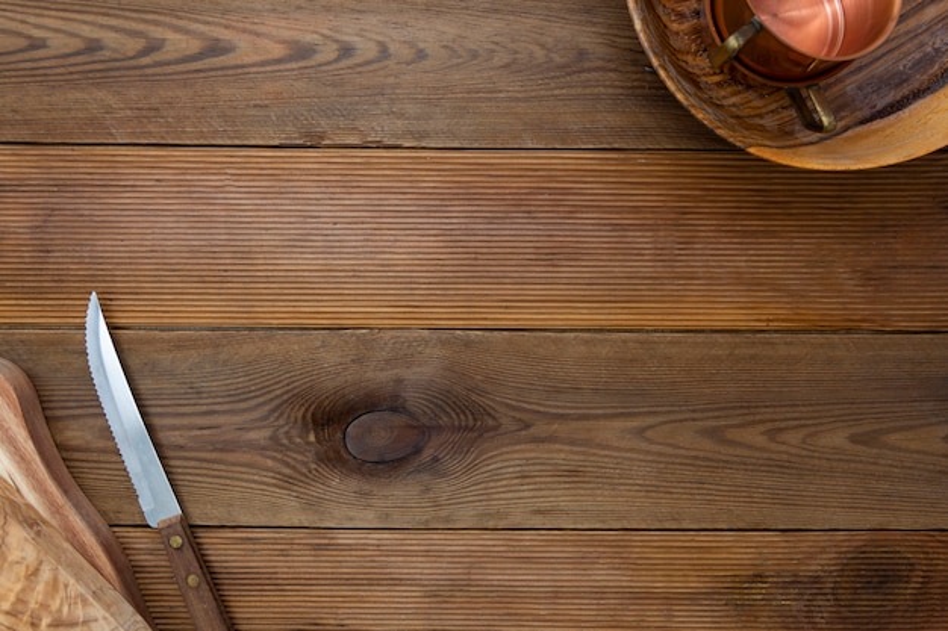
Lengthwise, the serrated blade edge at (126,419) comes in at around 11.5 cm.
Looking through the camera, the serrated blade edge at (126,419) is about 69.7 cm away.
